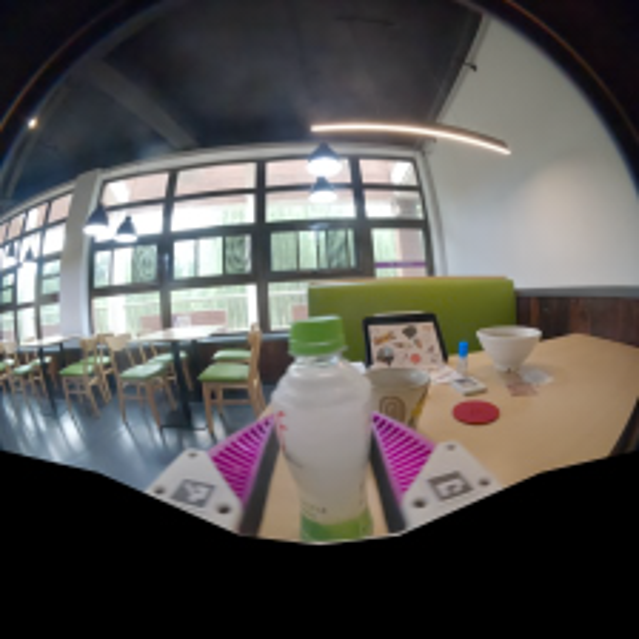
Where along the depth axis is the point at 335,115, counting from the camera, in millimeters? 2340 mm
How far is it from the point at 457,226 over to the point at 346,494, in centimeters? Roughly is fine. 300 cm
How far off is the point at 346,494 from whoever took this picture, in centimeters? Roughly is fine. 11 cm
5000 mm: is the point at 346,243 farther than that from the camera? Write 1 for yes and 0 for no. 0
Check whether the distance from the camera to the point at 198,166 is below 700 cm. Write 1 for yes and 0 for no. 1
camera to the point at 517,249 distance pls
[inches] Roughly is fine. 56 in
